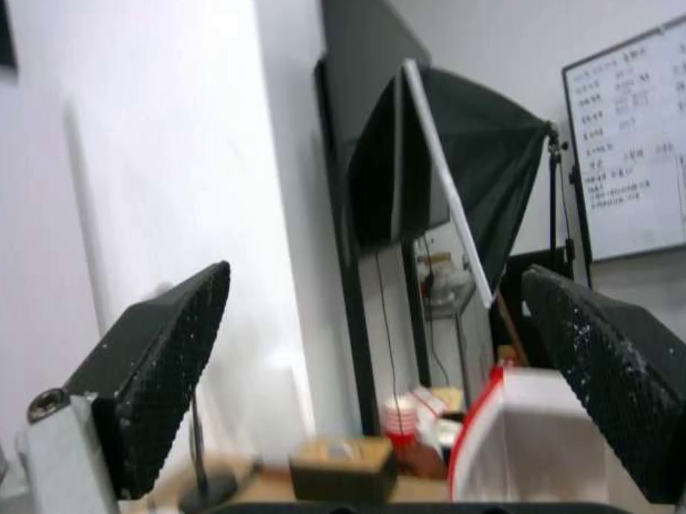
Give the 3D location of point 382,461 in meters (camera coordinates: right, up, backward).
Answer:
(0.086, -0.330, -0.767)

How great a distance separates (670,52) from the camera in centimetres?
183.3

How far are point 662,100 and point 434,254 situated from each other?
1.42 metres

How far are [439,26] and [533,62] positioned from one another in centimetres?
69.6

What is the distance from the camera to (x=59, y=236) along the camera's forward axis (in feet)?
4.18

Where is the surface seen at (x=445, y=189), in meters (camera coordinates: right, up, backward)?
(0.348, 0.172, -1.213)

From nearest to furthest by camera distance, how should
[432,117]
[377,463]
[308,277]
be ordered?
[377,463], [308,277], [432,117]

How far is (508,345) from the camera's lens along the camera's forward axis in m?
2.70

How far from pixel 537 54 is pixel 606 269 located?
1134 mm

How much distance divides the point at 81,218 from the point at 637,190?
268.3 centimetres

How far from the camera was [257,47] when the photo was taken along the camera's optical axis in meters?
0.91

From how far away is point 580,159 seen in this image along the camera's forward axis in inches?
81.84

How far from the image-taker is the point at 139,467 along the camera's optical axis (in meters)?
0.07

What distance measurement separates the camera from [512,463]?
1.350ft

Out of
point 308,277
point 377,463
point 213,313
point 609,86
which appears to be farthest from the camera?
point 609,86

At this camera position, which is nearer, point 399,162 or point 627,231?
point 399,162

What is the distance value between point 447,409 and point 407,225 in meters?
0.58

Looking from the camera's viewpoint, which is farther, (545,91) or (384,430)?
(545,91)

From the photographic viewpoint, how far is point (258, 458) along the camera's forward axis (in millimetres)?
1023

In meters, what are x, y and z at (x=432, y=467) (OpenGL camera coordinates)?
(0.287, -0.509, -1.146)

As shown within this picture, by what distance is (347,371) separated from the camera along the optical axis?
43.73 inches

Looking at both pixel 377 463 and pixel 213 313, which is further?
pixel 377 463

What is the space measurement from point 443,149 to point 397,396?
0.68m
